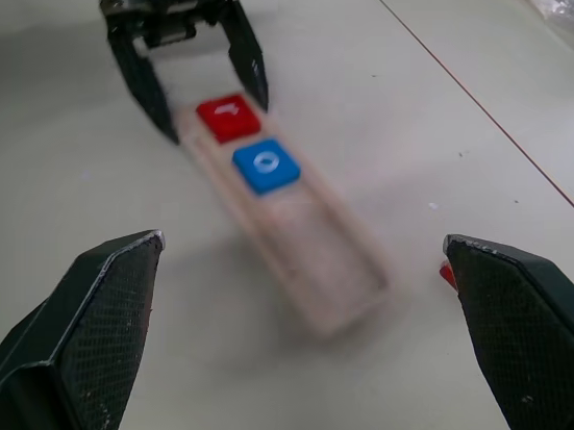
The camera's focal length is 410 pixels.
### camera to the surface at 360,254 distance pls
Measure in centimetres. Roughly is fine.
23

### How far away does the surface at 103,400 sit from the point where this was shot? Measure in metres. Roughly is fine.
0.07

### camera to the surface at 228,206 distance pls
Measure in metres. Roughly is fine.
0.23

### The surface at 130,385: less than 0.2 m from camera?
Yes

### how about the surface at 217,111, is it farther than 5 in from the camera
Yes

